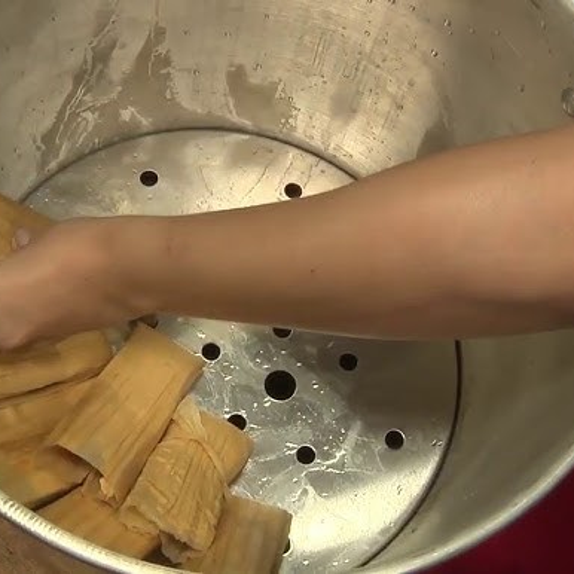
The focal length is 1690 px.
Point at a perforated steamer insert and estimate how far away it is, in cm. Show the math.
Position in the image: (286, 376)
Opposite edges: (146, 136), (399, 528)
Size in pixels = √((399 - 146)² + (528 - 136)²) = 467 px
True size ≈ 33.0 cm
Distance = focal length · true size / size in pixels = 1690 · 33.0 / 467 = 119.4 cm
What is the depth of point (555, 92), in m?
1.081
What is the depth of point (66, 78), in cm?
119.4
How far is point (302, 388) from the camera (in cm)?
119.2
